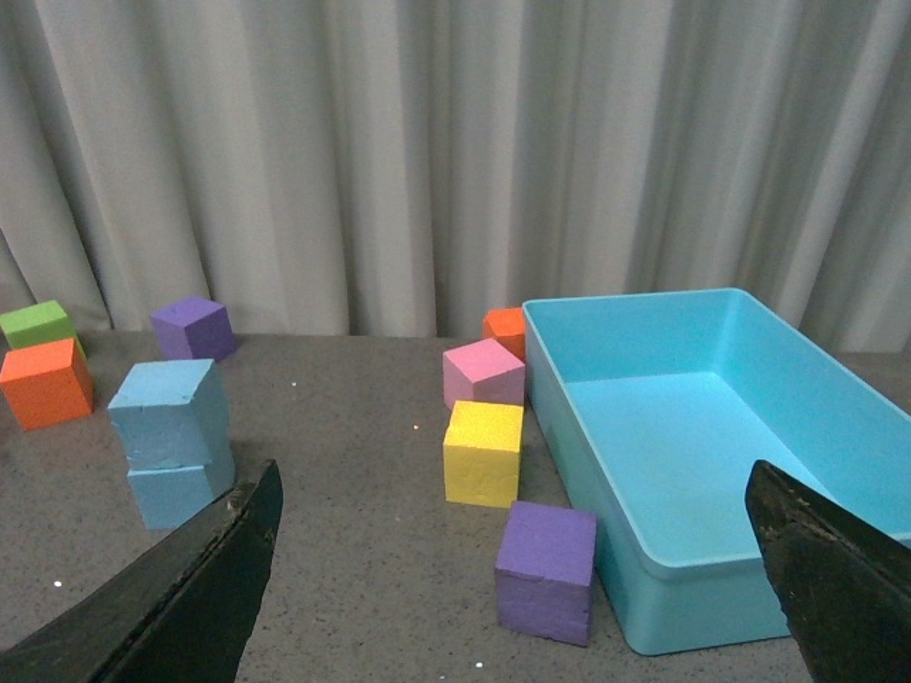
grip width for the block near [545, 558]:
58 mm.
